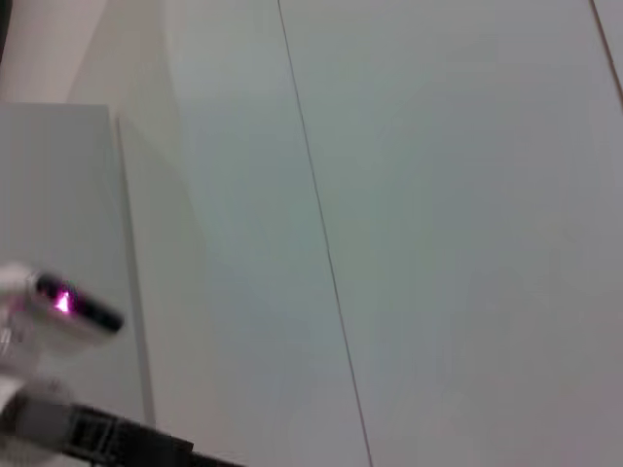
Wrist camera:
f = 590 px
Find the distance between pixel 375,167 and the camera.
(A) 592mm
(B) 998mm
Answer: A
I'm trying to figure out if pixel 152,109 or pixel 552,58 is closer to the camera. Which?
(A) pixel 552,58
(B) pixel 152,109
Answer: A
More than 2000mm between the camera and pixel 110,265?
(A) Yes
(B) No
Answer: B
